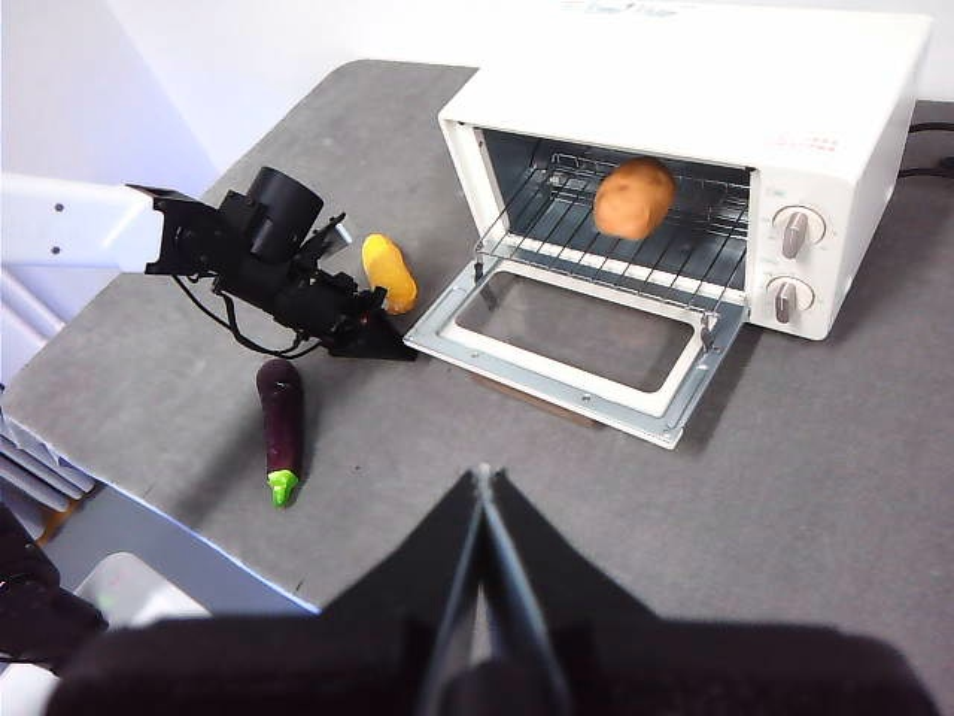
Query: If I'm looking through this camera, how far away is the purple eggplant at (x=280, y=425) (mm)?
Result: About 664 mm.
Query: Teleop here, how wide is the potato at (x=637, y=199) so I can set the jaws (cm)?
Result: About 8.1 cm.
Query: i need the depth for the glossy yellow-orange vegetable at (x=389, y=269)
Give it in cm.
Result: About 76.1 cm.
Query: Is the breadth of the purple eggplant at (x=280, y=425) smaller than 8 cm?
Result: Yes.
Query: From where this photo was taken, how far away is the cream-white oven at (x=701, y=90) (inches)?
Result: About 21.4 in.
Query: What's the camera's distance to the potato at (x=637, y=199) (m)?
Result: About 0.586 m.
